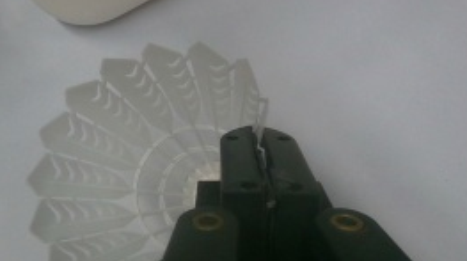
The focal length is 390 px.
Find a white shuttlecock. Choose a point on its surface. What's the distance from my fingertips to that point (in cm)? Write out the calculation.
Where the fingertips would meet: at (246, 162), depth ~ 11.2 cm
White shuttlecock: at (132, 144), depth ~ 16.5 cm
Ahead = object depth - fingertip depth = 16.5 - 11.2 = 5.3 cm
Right of the fingertips ~ -4.4 cm
Down from the fingertips ~ -0.4 cm
Distance = sqrt(ahead**2 + right**2 + down**2) = sqrt(5.3**2 + (-4.4)**2 + (-0.4)**2) = 6.9 cm
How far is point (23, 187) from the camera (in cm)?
17.7
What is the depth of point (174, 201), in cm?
16.1
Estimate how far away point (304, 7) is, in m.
0.216
